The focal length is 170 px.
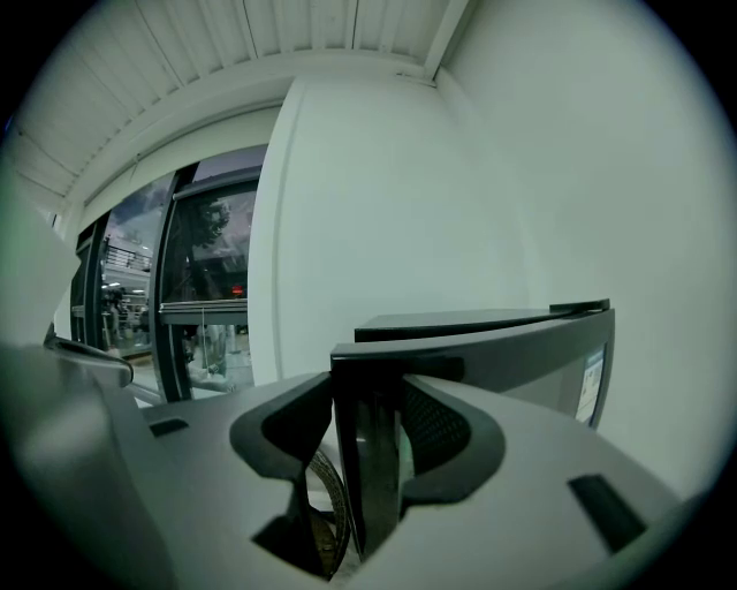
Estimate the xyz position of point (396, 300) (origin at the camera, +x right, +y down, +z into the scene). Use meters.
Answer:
(0.090, 0.033, 0.587)

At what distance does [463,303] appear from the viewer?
0.610 meters

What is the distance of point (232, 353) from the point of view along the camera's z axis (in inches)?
31.13

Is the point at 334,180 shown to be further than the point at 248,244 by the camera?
No

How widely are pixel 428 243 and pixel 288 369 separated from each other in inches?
26.51

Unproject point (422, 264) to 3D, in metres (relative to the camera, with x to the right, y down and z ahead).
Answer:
(0.186, -0.094, 0.609)

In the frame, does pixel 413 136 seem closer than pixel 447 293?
No

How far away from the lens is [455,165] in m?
0.677

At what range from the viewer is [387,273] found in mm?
593

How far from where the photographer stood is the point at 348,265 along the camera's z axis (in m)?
0.584

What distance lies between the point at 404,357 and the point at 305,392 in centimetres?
5.8

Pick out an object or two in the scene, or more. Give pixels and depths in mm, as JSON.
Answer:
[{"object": "fridge door", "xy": [366, 438], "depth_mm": 95}]

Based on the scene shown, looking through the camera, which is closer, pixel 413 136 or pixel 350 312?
pixel 350 312

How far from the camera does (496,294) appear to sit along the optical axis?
0.630 m

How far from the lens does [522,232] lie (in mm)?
544

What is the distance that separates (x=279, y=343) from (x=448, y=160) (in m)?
1.061

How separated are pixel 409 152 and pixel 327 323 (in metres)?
0.805

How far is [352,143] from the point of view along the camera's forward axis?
639 millimetres
